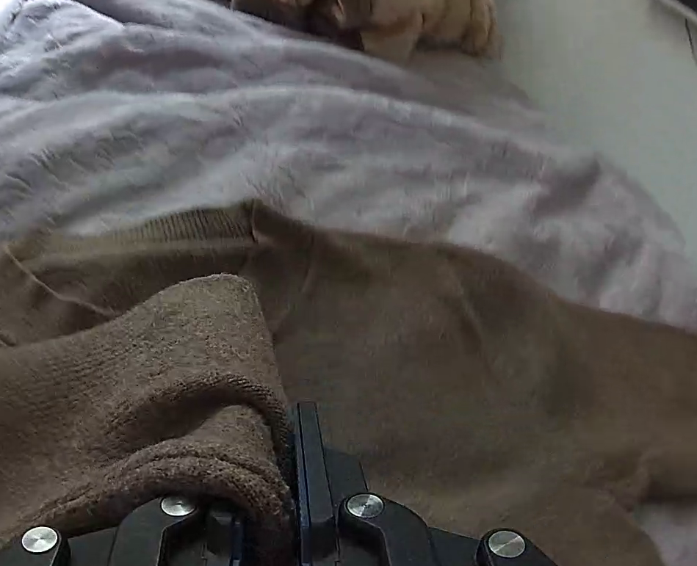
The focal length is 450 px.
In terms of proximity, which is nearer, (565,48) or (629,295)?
(629,295)

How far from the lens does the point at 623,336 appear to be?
263mm

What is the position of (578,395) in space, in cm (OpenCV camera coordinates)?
(12.9, 6.0, 22.3)

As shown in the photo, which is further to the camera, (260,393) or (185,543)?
(260,393)

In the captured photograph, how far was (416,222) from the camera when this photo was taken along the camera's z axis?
0.268 m

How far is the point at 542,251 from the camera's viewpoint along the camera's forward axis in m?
0.295

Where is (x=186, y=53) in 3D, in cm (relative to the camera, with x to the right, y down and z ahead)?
(-12.5, -19.0, 31.9)

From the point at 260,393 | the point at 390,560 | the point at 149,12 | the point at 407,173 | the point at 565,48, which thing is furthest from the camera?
the point at 565,48

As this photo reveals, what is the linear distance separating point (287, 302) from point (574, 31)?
1407 millimetres

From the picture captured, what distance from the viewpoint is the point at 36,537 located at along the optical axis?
5.3 centimetres

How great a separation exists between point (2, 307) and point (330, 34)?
0.472 m

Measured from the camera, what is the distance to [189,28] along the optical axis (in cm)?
38.3

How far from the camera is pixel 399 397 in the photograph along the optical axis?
0.187 metres

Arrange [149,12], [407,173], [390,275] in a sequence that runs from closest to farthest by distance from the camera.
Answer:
[390,275], [407,173], [149,12]

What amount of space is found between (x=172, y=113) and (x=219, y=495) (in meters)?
0.246

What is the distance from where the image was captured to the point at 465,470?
174mm

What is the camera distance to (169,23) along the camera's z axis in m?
0.380

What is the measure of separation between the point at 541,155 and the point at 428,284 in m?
0.219

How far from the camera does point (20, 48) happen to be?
0.307m

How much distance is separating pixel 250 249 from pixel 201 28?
322 mm

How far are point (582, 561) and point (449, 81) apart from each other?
1.645 ft

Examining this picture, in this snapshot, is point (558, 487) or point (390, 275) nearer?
point (558, 487)

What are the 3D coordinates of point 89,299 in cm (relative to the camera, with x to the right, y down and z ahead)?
(-10.0, 0.6, 15.5)
